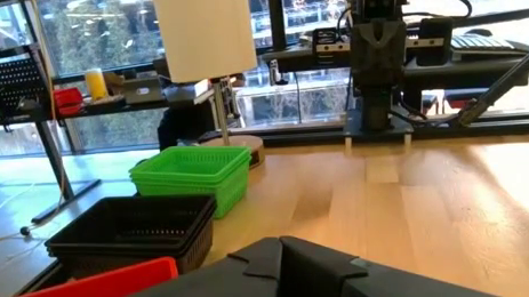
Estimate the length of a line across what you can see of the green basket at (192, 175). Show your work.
Actual size ≈ 16.8 cm
Opposite edges: (132, 180), (247, 183)
Size in pixels = √((247 − 132)² + (183 − 180)²) = 115 px
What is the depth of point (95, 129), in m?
4.249
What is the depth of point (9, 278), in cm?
207.8
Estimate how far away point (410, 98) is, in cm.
105.1
